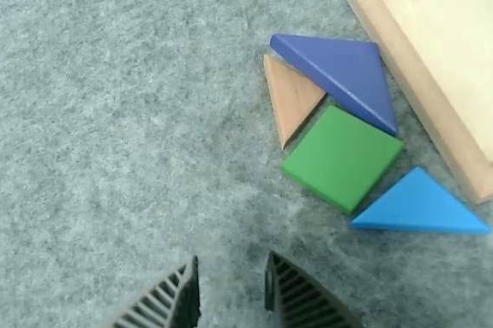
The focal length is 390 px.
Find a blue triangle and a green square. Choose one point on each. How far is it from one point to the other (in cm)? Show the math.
Blue triangle: at (418, 205), depth ≈ 13.6 cm
Green square: at (342, 158), depth ≈ 14.9 cm
Gap in the image plane ≈ 2.9 cm
Depth gap = 14.9 − 13.6 = 1.3 cm
Distance = √(gap in the image plane² + depth gap²) = √(2.9² + 1.3²) = 3.2 cm
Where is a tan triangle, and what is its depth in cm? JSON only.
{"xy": [291, 94], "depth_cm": 16.5}
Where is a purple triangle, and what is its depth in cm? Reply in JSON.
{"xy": [340, 71], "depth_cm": 15.7}
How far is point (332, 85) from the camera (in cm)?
15.6
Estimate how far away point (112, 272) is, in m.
0.167
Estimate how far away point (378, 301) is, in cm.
13.7
